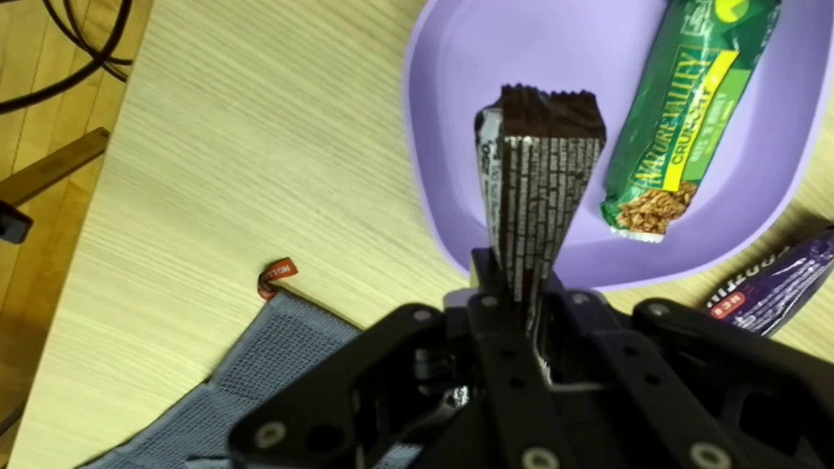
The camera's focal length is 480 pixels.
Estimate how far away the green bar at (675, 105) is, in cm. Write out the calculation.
True size ~ 4.3 cm
Opposite edges: (638, 88), (725, 129)
Size in pixels = sqrt((725 - 638)**2 + (129 - 88)**2) = 96 px
Distance = focal length * true size / size in pixels = 480 * 4.3 / 96 = 21.5 cm
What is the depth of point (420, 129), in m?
0.247
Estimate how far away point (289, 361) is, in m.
0.351
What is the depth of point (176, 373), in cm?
36.9
